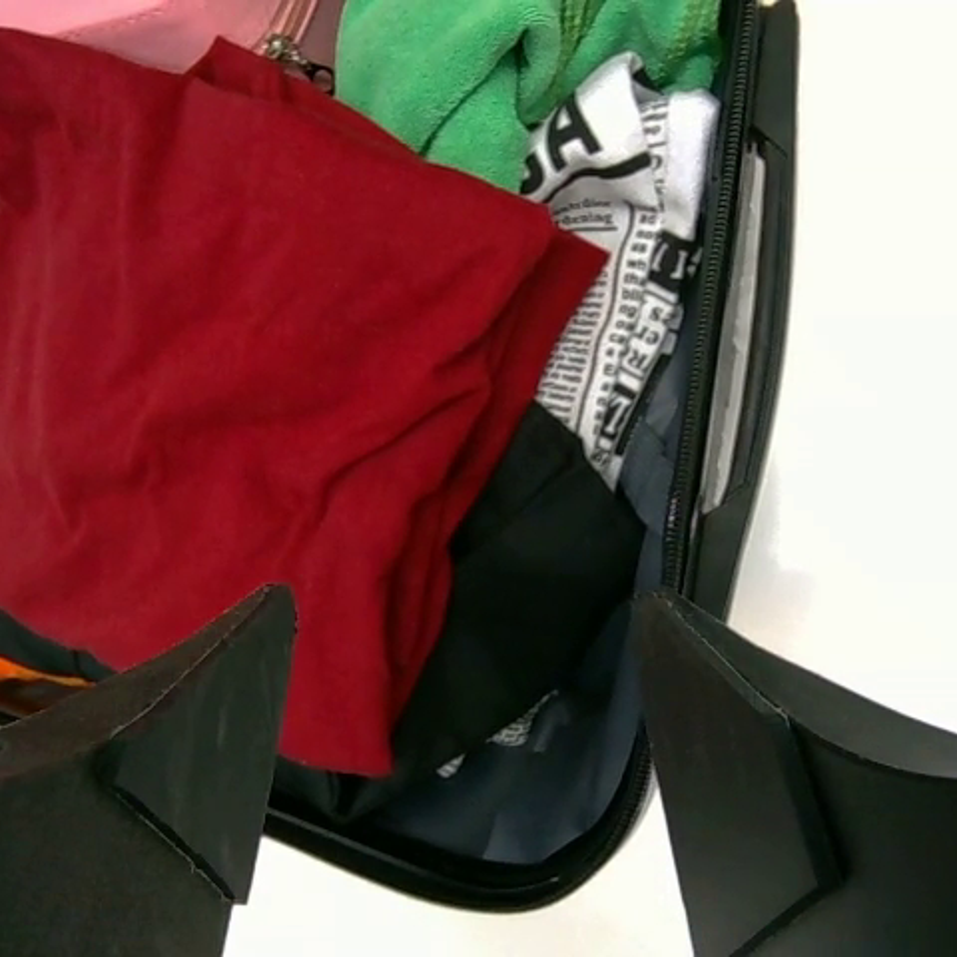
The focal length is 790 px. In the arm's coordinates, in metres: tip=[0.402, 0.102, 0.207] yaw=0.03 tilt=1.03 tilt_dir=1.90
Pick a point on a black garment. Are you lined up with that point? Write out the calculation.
Black garment: at (543, 559)
Going straight down, the gripper lands at: (686, 581)
Error right in the image: about -0.033 m
Error up in the image: about 0.009 m
Image right, in the arm's axes = (cos(yaw), sin(yaw)) = (cos(0.03), sin(0.03)) = (1.000, 0.030)
Image up, in the arm's axes = (-sin(yaw), cos(yaw)) = (-0.030, 1.000)
Move = error right * image right + error up * image up = -0.033 * (1.000, 0.030) + 0.009 * (-0.030, 1.000) = (-0.033, 0.008) m
Goal = tip + move = (0.402, 0.102) + (-0.033, 0.008) = (0.369, 0.110) m
Length of the move = sqrt((-0.033)^2 + 0.008^2) = 0.034 m
Lined up (within 0.02 m)? 0.034 >= 0.02, so no
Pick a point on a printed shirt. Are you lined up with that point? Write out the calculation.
Printed shirt: at (633, 240)
Going straight down, the gripper lands at: (686, 581)
Error right in the image: about 0.003 m
Error up in the image: about 0.121 m
Image right, in the arm's axes = (cos(yaw), sin(yaw)) = (cos(0.03), sin(0.03)) = (1.000, 0.030)
Image up, in the arm's axes = (-sin(yaw), cos(yaw)) = (-0.030, 1.000)
Move = error right * image right + error up * image up = 0.003 * (1.000, 0.030) + 0.121 * (-0.030, 1.000) = (-0.001, 0.121) m
Goal = tip + move = (0.402, 0.102) + (-0.001, 0.121) = (0.401, 0.223) m
Length of the move = sqrt((-0.001)^2 + 0.121^2) = 0.121 m
Lined up (within 0.02 m)? 0.121 >= 0.02, so no
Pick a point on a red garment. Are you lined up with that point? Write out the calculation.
Red garment: at (204, 339)
Going straight down, the gripper lands at: (686, 581)
Error right in the image: about -0.125 m
Error up in the image: about 0.083 m
Image right, in the arm's axes = (cos(yaw), sin(yaw)) = (cos(0.03), sin(0.03)) = (1.000, 0.030)
Image up, in the arm's axes = (-sin(yaw), cos(yaw)) = (-0.030, 1.000)
Move = error right * image right + error up * image up = -0.125 * (1.000, 0.030) + 0.083 * (-0.030, 1.000) = (-0.127, 0.079) m
Goal = tip + move = (0.402, 0.102) + (-0.127, 0.079) = (0.275, 0.181) m
Length of the move = sqrt((-0.127)^2 + 0.079^2) = 0.150 m
Lined up (within 0.02 m)? 0.150 >= 0.02, so no
